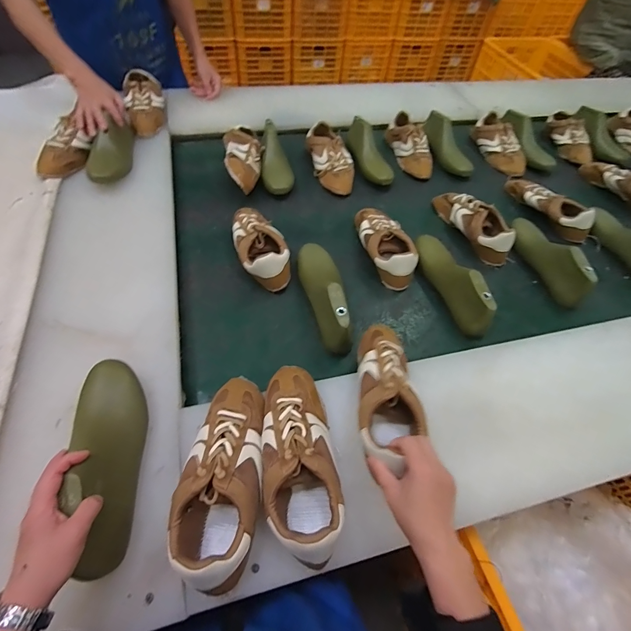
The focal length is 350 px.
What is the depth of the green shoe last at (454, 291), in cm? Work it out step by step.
Edges: (420, 235), (484, 333)
Real span across the line of sight ≈ 24.2 cm
Span in pixels = √((484 - 420)² + (333 - 235)²) = 117 px
Depth = focal length · real span / span in pixels = 350 · 24.2 / 117 = 72.4 cm
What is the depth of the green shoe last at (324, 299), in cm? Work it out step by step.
Edges: (305, 243), (346, 354)
Real span across the line of sight ≈ 22.9 cm
Span in pixels = √((346 - 305)² + (354 - 243)²) = 118 px
Depth = focal length · real span / span in pixels = 350 · 22.9 / 118 = 67.9 cm
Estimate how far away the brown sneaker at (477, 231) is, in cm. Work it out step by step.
Edges: (438, 195), (504, 263)
Real span across the line of sight ≈ 23.3 cm
Span in pixels = √((504 - 438)² + (263 - 195)²) = 95 px
Depth = focal length · real span / span in pixels = 350 · 23.3 / 95 = 85.8 cm
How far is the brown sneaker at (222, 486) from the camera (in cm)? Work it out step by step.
Edges: (242, 377), (200, 592)
Real span across the line of sight ≈ 28.1 cm
Span in pixels = √((242 - 200)² + (592 - 377)²) = 219 px
Depth = focal length · real span / span in pixels = 350 · 28.1 / 219 = 44.9 cm
